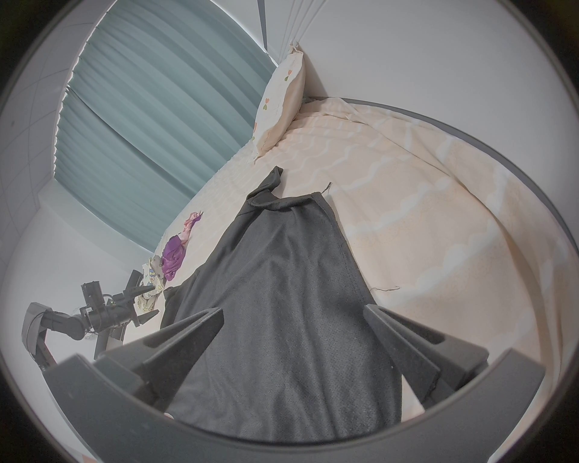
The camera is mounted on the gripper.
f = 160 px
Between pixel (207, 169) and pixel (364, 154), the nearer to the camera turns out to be pixel (364, 154).
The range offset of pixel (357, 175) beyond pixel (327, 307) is 7.8 cm.
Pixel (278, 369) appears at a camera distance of 12.3 cm.
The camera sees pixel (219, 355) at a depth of 17.4 cm.
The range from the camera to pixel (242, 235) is 30.3 cm.
